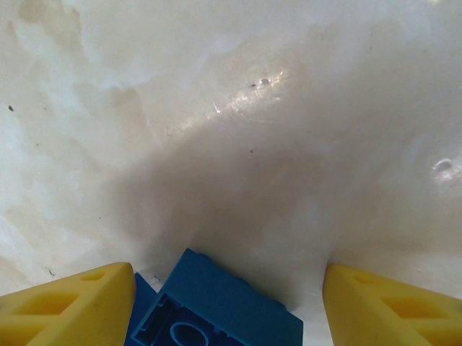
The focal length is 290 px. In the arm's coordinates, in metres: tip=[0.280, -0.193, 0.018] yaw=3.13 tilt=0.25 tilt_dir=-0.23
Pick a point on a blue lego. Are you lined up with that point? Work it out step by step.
Blue lego: at (204, 306)
Going straight down, the gripper lands at: (228, 278)
Offset right in the image ≈ -0.005 m
Offset up in the image ≈ -0.001 m
Image right, in the arm's axes = (cos(yaw), sin(yaw)) = (cos(3.13), sin(3.13)) = (-1.000, 0.012)
Image up, in the arm's axes = (-sin(yaw), cos(yaw)) = (-0.012, -1.000)
Move = offset right × image right + offset up × image up = -0.005 × (-1.000, 0.012) + (-0.001) × (-0.012, -1.000) = (0.005, 0.001) m
New position = tip + move = (0.280, -0.193) + (0.005, 0.001) = (0.285, -0.192) m
Distance to move = √(0.005² + 0.001²) = 0.005 m
Lined up (within 0.02 m)? 0.005 < 0.02, so yes
